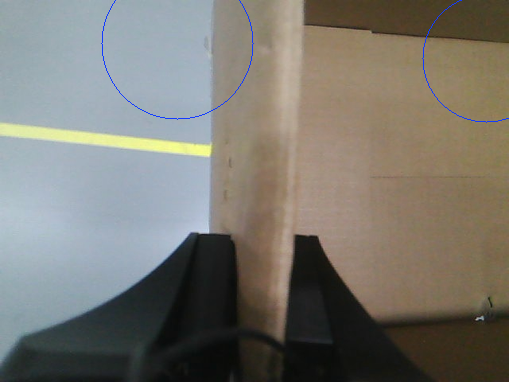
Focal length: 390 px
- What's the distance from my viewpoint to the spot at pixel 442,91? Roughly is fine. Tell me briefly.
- Looks like 36 cm.
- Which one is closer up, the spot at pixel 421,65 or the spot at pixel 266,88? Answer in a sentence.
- The spot at pixel 266,88 is in front.
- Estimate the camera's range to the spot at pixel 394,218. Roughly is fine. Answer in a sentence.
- It's roughly 34 cm from the lens.
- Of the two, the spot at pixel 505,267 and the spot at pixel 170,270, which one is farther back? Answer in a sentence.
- The spot at pixel 505,267 lies farther out.
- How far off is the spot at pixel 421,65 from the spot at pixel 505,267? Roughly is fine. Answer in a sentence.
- My estimate is 19 cm.
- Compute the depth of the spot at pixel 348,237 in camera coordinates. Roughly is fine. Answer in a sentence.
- It's roughly 33 cm from the lens.
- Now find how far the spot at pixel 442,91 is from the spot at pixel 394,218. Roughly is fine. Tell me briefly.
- Around 12 cm, point to point.
